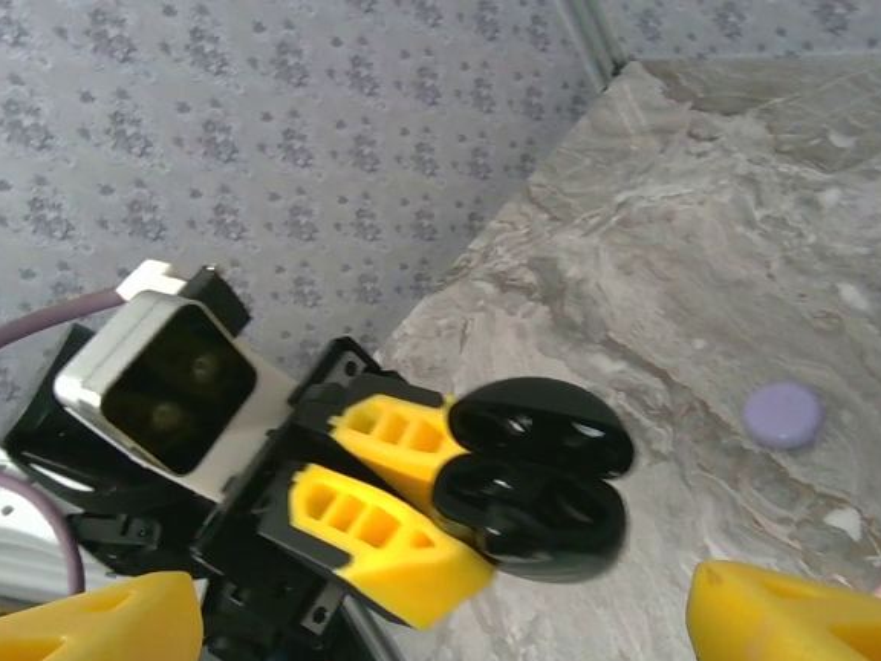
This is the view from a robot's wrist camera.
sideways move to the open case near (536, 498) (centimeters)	2.2 right
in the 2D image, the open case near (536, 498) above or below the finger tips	above
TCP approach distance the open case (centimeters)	4.3
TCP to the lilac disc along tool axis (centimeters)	29.0
